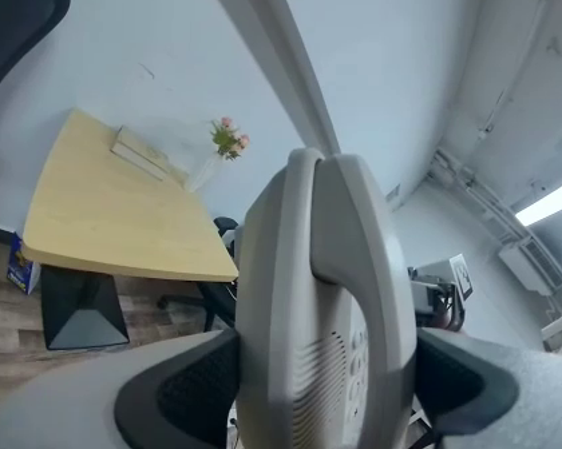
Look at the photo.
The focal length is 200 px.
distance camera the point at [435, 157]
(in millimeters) I'd estimate 2564 mm.
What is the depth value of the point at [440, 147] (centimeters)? The camera is 233.8 cm from the point at [440, 147].
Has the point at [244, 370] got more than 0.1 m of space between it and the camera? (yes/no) No.
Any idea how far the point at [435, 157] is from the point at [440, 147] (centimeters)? About 25.3 cm apart.
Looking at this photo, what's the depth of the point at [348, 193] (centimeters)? Roughly 7.0 cm.
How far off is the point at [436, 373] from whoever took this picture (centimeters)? It's roughly 4.4 cm from the lens.
